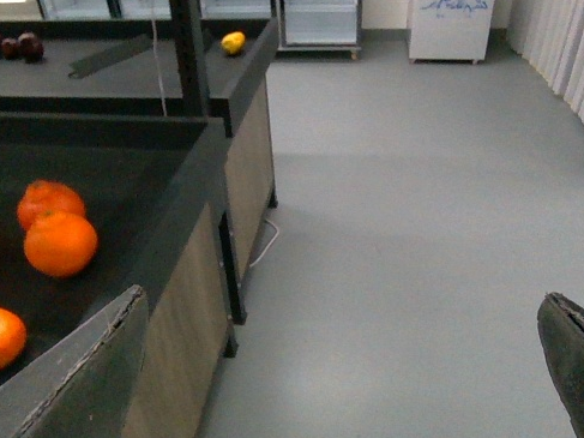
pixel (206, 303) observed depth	108.4 cm
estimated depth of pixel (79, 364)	7.6 cm
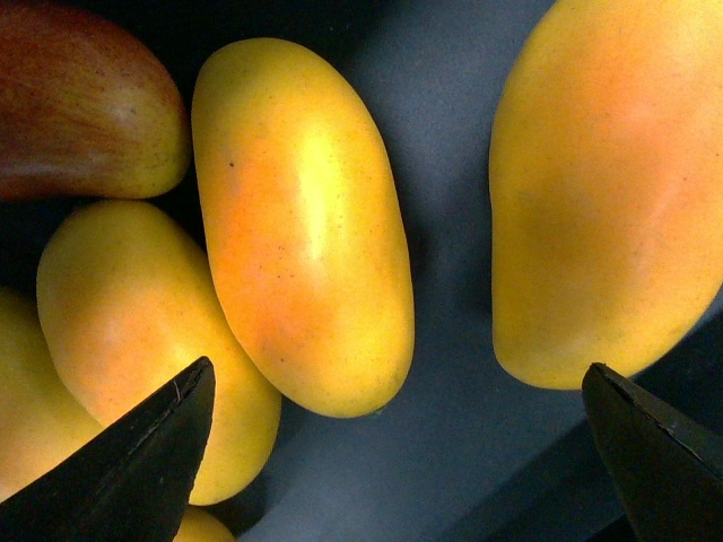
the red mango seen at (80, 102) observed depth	12.8 cm
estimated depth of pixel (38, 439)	16.4 cm
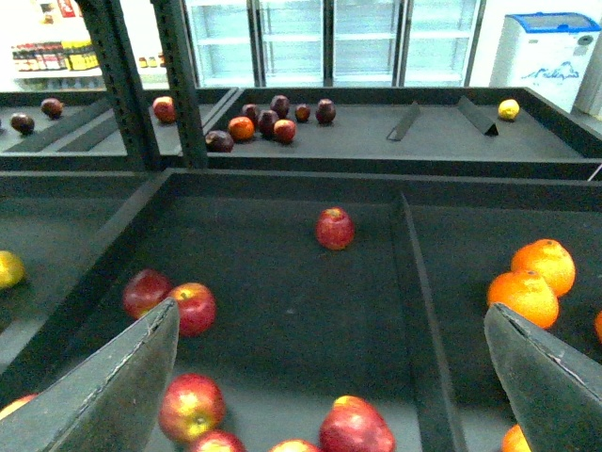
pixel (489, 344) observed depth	9.9 cm
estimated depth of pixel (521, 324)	8.8 cm
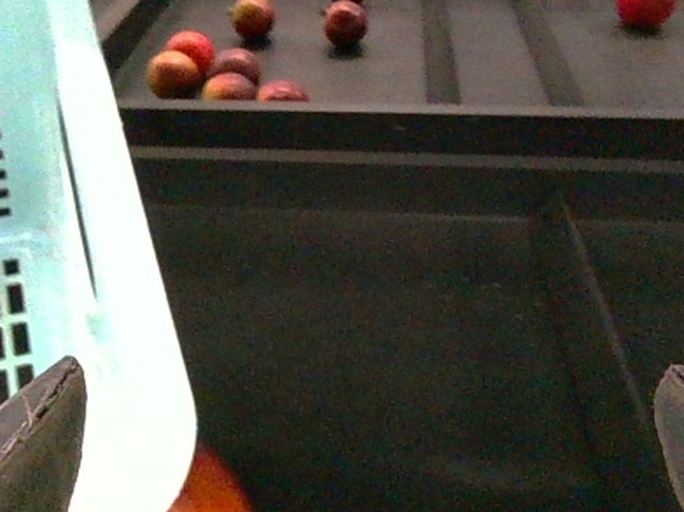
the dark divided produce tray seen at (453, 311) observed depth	73.7 cm
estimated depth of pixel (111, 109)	25.0 cm
